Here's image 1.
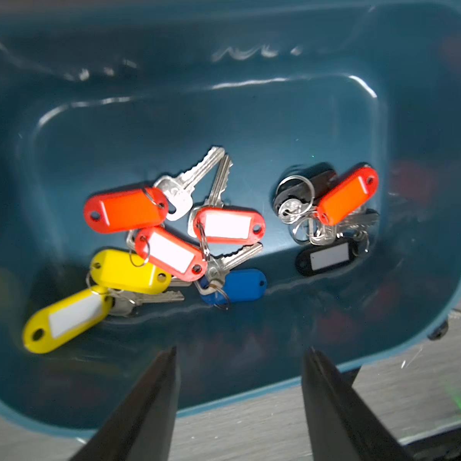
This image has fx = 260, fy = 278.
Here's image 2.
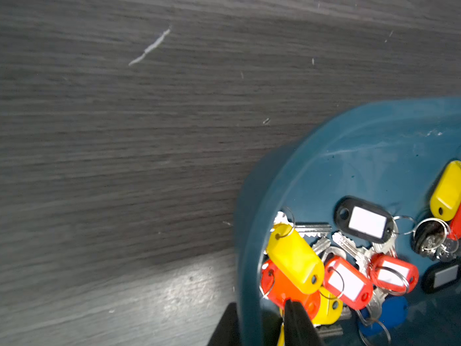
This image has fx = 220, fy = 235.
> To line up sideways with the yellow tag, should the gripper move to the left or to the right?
right
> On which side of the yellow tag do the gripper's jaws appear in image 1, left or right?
right
